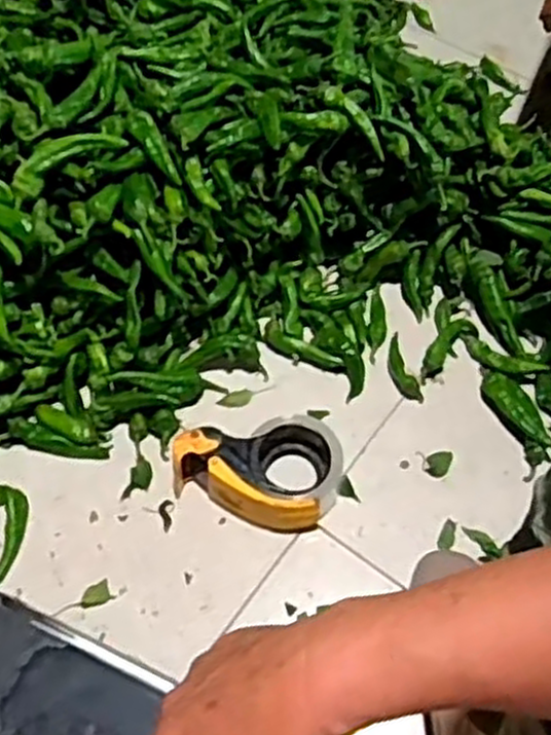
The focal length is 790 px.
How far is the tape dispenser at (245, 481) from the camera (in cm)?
84.2
